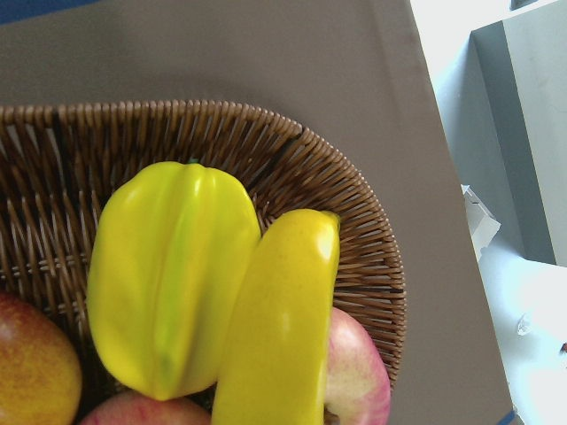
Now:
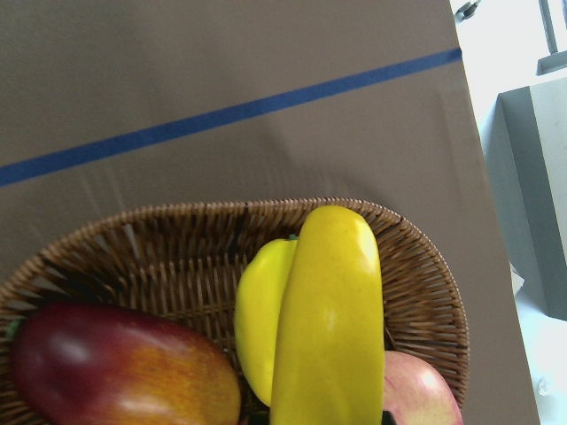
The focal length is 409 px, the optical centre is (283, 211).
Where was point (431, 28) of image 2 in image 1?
out of view
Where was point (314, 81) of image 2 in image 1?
out of view
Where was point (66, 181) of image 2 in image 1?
out of view
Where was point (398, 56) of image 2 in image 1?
out of view
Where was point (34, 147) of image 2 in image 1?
out of view
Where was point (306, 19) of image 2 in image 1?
out of view
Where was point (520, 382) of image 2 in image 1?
[481, 330]
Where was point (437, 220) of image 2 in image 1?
[367, 137]
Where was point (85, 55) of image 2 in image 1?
out of view
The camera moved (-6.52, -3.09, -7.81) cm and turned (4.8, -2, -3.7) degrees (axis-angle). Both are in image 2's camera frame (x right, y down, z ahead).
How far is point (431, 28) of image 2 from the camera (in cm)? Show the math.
In image 1: out of view, so can't triangulate
Depth ≈ 35.1 cm
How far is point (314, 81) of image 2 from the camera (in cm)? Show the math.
In image 1: out of view, so can't triangulate
Depth ≈ 31.0 cm
